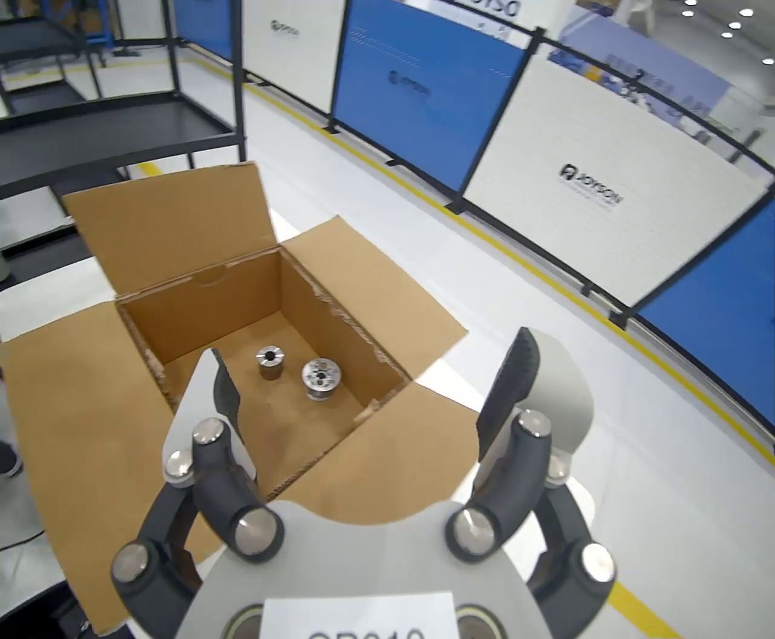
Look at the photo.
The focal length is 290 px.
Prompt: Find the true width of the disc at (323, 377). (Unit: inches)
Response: 2.4 inches.

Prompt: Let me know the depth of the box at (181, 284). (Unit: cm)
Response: 38.8 centimetres.

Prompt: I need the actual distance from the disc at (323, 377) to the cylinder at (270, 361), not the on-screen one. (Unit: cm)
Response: 8.6 centimetres.

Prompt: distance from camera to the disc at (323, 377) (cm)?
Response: 47.0 centimetres.

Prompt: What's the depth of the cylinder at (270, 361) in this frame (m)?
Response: 0.452 metres.

